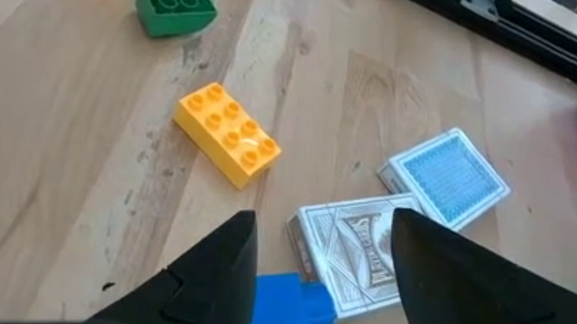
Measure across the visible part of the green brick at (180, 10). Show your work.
Real size: about 5.4 cm
Edges: (137, 10), (216, 10)
Apparent size = 216 - 137 = 79 px
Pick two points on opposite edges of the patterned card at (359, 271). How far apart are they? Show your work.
Real size: about 6.4 cm
Edges: (351, 202), (365, 311)
Apparent size = sqrt((365 - 351)^2 + (311 - 202)^2) = 110 px
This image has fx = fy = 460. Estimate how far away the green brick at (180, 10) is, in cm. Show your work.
Distance from the camera = focal length * real size / apparent size = 460 * 5.4 / 79 = 31.4 cm
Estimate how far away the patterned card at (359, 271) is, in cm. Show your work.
Distance from the camera = focal length * real size / apparent size = 460 * 6.4 / 110 = 26.8 cm
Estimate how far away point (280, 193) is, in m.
0.29
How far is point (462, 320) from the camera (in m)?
0.07
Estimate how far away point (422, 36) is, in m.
0.47
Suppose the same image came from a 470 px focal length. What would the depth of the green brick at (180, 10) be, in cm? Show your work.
Distance from the camera = focal length * real size / apparent size = 470 * 5.4 / 79 = 32.1 cm
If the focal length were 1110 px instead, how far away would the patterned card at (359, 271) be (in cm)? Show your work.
Distance from the camera = focal length * real size / apparent size = 1110 * 6.4 / 110 = 64.6 cm
